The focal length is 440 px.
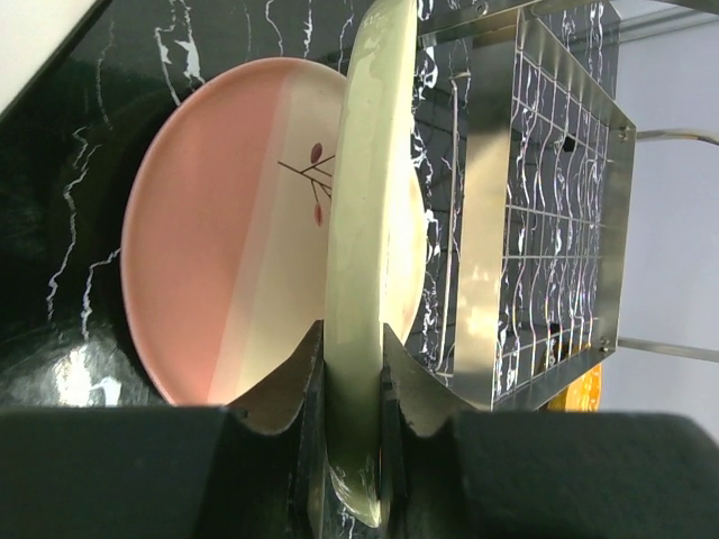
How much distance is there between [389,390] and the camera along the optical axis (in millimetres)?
91

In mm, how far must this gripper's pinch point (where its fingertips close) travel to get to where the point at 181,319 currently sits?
90

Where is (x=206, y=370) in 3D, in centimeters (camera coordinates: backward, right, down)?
(-20.6, -7.3, 4.5)

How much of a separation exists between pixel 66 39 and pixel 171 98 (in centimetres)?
5.7

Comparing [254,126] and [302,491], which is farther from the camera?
[254,126]

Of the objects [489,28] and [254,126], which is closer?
[254,126]

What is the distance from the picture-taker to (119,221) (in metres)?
0.18

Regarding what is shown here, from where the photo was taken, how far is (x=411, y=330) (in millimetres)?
345

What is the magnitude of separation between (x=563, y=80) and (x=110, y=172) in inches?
15.75

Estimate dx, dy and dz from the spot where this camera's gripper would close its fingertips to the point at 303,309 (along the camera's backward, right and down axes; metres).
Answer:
(-0.101, -0.031, 0.001)

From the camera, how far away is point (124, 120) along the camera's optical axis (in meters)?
0.18

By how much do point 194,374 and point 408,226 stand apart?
0.567ft

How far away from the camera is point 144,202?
173mm

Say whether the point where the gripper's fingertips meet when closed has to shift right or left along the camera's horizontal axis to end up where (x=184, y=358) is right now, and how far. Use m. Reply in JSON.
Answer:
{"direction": "left", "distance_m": 0.078}

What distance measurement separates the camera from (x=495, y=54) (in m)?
0.27

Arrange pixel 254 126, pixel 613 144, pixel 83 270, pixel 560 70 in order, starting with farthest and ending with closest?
pixel 613 144, pixel 560 70, pixel 254 126, pixel 83 270

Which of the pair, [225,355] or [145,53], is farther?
[225,355]

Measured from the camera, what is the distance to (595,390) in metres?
0.74

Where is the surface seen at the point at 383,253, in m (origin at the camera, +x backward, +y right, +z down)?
(-0.099, 0.005, -0.005)

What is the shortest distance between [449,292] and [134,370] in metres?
0.27

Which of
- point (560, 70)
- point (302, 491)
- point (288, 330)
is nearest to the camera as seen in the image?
point (302, 491)

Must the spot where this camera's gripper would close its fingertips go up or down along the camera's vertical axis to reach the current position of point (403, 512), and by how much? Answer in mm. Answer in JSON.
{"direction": "down", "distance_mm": 20}

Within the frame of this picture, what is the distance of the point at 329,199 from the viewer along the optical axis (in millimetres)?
256

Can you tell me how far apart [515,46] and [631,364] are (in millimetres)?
740

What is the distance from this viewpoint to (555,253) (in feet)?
1.86

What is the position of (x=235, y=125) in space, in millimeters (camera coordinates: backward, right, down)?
(-204, -59, -70)
